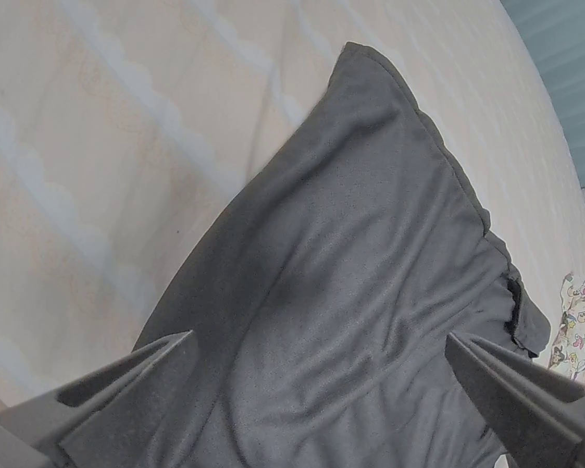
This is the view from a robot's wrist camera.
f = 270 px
**Question:** Depth reading at the point at <214, 22>, in cm? No need to be exact.
**Answer:** 15

**Question:** In this photo, does the point at <263, 177> lie less than 10 centimetres from the point the shot was taken from? Yes or no?
**Answer:** no

**Question:** Verify: the point at <559, 208> has smaller depth from the camera than the point at <336, 331>. Yes or no?
**Answer:** no

**Question:** Of the point at <376, 408> and the point at <149, 251>, which one is farther from the camera?
**Answer:** point at <376, 408>

**Question:** Camera distance of the point at <431, 9>, in cm? No need to be exact.
**Answer:** 30

**Question:** What is the true 3D distance from the point at <559, 208> to the point at <431, 9>, in cm? No need to be exact.
**Answer:** 65

